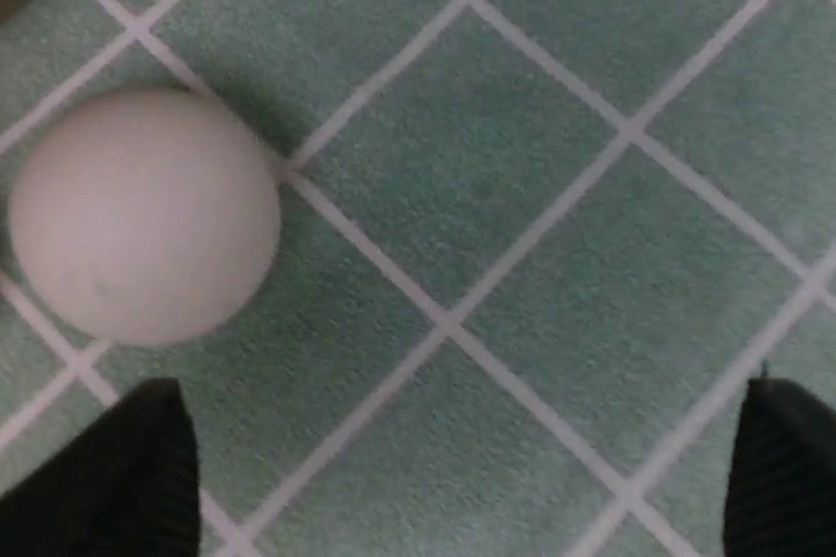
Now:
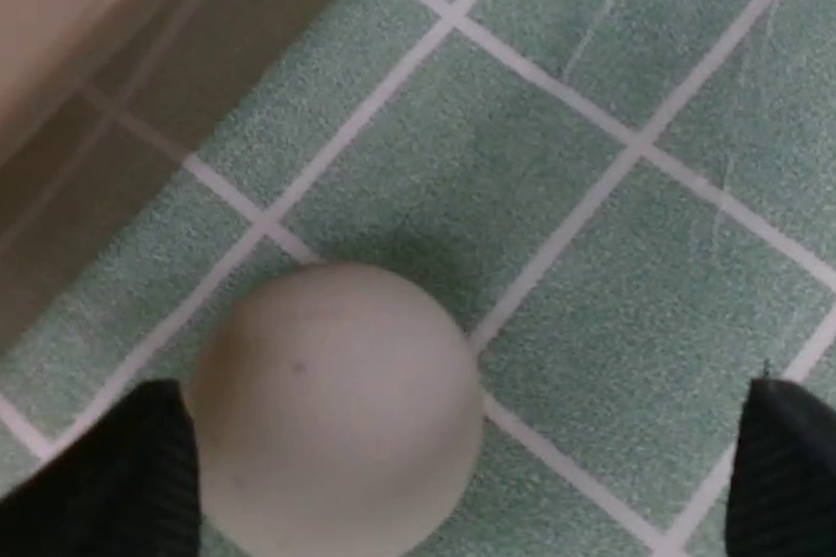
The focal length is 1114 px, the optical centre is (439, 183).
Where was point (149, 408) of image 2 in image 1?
on the gripper
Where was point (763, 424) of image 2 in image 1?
on the gripper
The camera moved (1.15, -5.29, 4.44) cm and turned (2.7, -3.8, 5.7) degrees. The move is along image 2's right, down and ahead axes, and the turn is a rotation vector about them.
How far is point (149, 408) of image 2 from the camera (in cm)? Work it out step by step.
Match in image 1: it moves with the camera, so can't triangulate
Depth ≈ 10.6 cm
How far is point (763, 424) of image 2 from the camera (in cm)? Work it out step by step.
Match in image 1: it moves with the camera, so can't triangulate
Depth ≈ 10.8 cm
